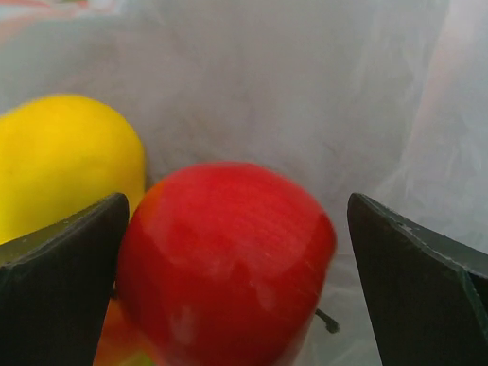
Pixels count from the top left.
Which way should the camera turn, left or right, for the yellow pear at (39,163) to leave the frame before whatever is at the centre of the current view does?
right
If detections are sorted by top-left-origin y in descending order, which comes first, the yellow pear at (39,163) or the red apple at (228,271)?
the red apple
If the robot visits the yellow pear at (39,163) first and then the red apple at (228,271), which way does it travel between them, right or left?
right
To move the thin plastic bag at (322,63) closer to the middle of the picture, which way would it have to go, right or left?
left
